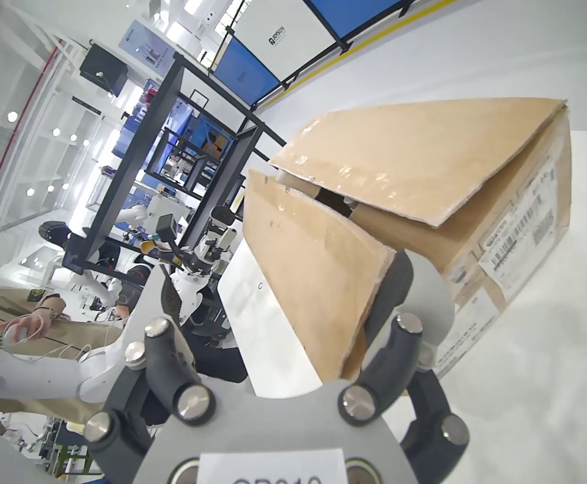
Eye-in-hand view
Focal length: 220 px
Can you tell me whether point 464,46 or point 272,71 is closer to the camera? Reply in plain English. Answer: Of point 272,71 and point 464,46, the one nearer the lens is point 464,46.
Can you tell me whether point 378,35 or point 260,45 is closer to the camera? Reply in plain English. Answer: Of point 260,45 and point 378,35, the one nearer the lens is point 378,35.
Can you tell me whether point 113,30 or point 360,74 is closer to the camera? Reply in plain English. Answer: Of point 360,74 and point 113,30, the one nearer the lens is point 360,74.
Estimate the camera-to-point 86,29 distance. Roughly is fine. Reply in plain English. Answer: The estimated depth of point 86,29 from the camera is 2.7 meters.
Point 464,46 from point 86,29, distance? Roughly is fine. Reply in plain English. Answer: The vector from point 464,46 to point 86,29 has a length of 4.6 meters.
